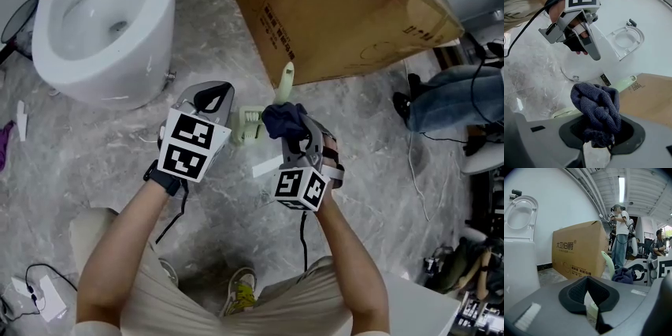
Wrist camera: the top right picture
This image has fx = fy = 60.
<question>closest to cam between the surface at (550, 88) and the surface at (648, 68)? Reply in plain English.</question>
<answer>Of the surface at (550, 88) and the surface at (648, 68), the one in front from the camera's view is the surface at (550, 88).</answer>
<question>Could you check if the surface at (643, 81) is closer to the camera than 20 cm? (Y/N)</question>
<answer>N</answer>
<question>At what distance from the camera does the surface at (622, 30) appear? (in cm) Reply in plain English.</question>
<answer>Measured from the camera, the surface at (622, 30) is 48.7 cm away.</answer>
